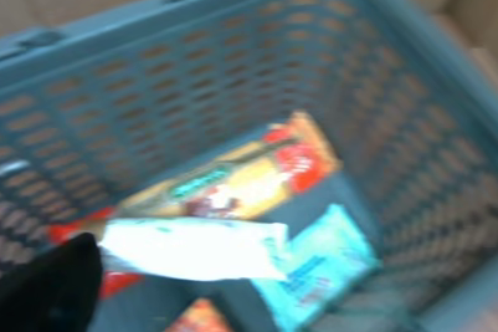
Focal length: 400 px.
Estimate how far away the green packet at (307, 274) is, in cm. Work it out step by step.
Physical span ≈ 13.6 cm
Edges: (268, 308), (360, 230)
Span in the image = √((360 − 268)² + (308 − 230)²) = 121 px
Depth = focal length × physical span / span in the image = 400 × 13.6 / 121 = 45.0 cm
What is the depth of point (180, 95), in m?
0.385
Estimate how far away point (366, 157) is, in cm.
45.7
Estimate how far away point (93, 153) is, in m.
0.378
